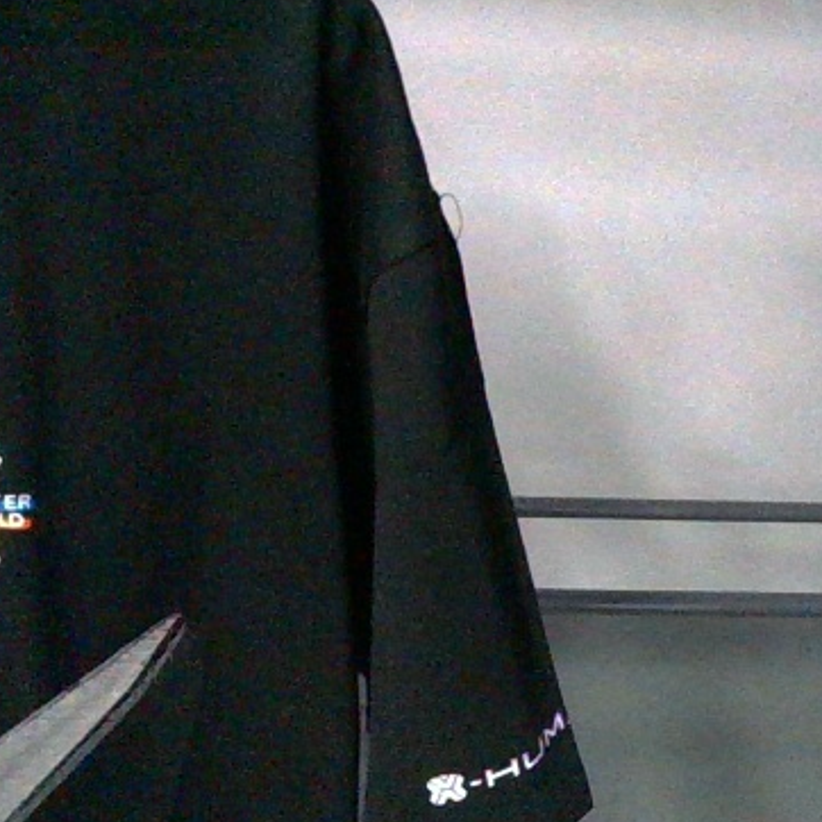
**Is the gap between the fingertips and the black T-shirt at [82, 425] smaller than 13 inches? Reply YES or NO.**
YES

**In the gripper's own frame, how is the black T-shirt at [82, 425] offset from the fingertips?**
left 5.7 inches, then down 2.8 inches, then forward 7.8 inches

